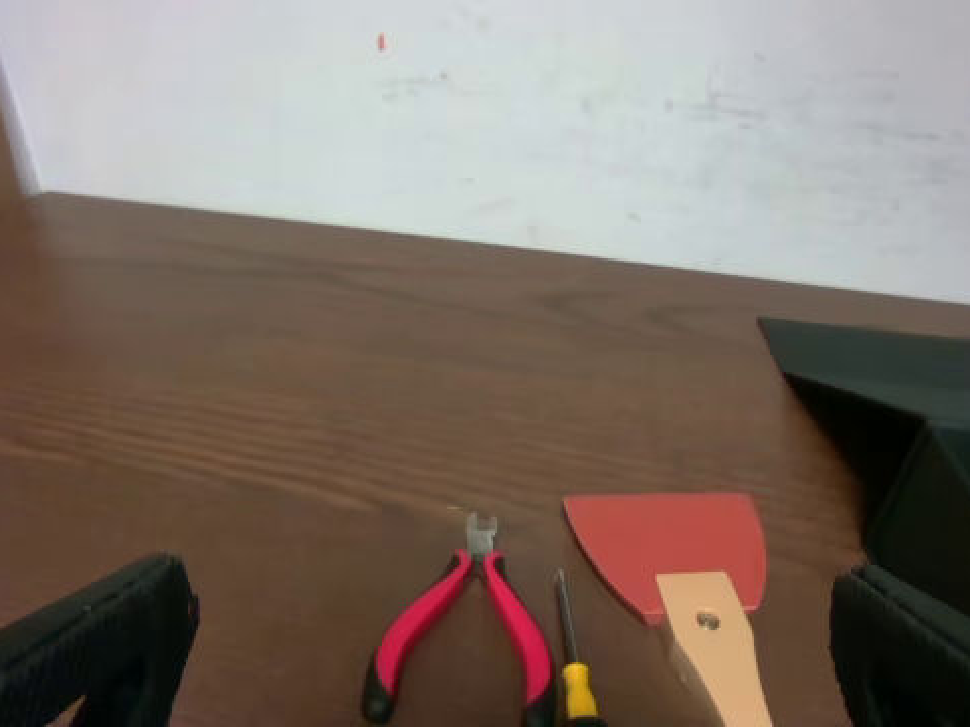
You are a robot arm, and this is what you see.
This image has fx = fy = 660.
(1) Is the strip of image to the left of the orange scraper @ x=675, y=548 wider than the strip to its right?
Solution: Yes
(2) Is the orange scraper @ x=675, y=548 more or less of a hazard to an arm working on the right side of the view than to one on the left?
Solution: More
